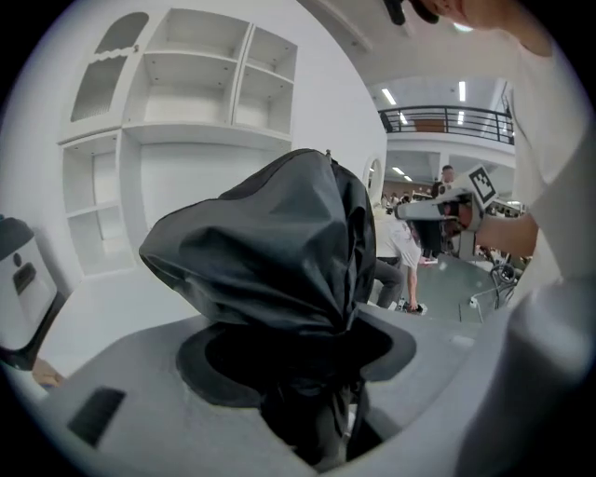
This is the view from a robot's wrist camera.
### Tell me how far into the scene the surface at column 267, row 137 sits, measured from the camera.
55.0cm

### Tell me how far into the scene the surface at column 399, row 124 sits, measured from the camera.
306.4cm

### Tell me how far into the scene the surface at column 371, row 115 sits, measured from the camera.
138.7cm

### Tell me how far into the scene the surface at column 288, row 146 sits, measured from the camera.
62.7cm

